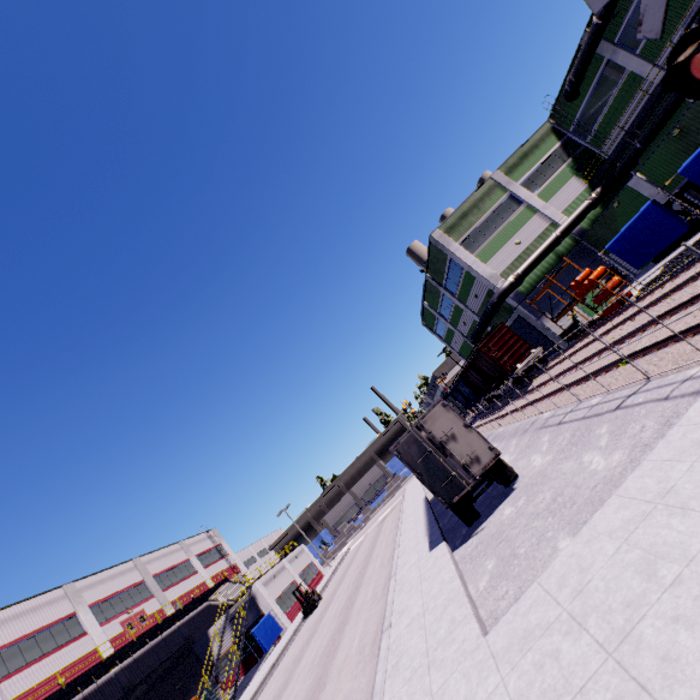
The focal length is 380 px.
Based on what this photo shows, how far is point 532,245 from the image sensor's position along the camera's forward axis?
3341 centimetres

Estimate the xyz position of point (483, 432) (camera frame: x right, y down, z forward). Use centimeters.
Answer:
(1098, 682, 3132)

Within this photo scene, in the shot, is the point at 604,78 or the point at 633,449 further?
the point at 604,78

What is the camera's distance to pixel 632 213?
1082 inches

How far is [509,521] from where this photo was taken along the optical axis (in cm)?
1117

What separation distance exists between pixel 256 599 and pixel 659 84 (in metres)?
50.6

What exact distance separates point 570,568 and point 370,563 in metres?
23.3

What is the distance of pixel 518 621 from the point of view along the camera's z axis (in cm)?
587

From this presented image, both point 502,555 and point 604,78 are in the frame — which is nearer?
point 502,555

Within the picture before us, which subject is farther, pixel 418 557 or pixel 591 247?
pixel 591 247

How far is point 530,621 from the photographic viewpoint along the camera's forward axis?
221 inches

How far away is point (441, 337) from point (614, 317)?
3566cm

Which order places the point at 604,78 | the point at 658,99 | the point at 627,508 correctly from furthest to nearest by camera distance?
the point at 604,78 → the point at 658,99 → the point at 627,508

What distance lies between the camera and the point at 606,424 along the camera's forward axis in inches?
404

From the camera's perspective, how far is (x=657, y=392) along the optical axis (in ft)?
29.2

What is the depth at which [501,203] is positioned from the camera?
3499 cm

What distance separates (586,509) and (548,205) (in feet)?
109

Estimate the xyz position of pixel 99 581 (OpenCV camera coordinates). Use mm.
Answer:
(-21793, 20191, 33476)

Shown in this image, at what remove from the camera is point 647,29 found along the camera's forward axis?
13.8 feet

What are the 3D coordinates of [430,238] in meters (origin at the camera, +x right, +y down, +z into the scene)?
(7.44, -10.23, 35.31)

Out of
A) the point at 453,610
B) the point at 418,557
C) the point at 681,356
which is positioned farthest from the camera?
the point at 418,557

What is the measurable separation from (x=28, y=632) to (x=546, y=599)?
3575 cm

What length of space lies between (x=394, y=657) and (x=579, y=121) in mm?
42290
